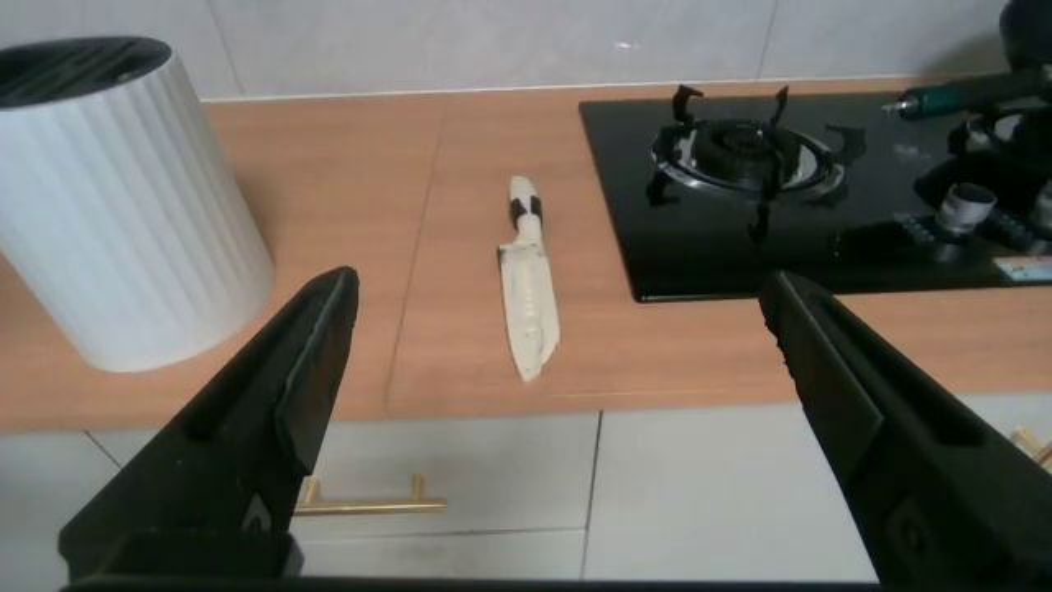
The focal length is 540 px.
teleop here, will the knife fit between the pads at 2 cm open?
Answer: No.
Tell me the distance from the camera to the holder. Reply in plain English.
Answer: The camera is separated from the holder by 33.2 cm.
